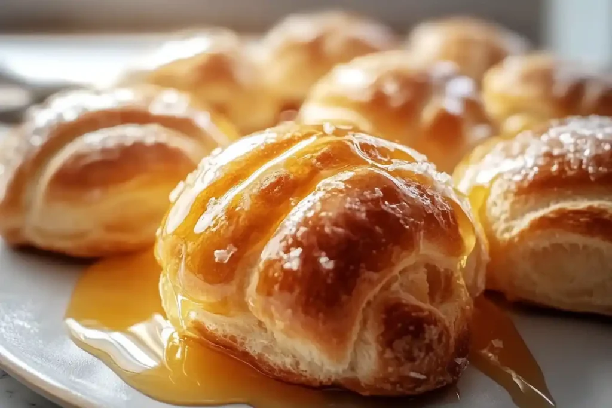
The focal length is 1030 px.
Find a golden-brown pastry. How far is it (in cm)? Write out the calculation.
Position in the image: (325, 260)
Edges: (168, 217), (469, 302)
Size in the image = sqrt((469 - 168)^2 + (302 - 217)^2) = 313 px
Actual size: about 7.8 cm
Distance from the camera = focal length * actual size / size in the image = 1030 * 7.8 / 313 = 25.7 cm
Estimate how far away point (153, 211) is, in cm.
31.5
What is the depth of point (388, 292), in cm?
25.1
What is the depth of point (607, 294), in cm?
28.2
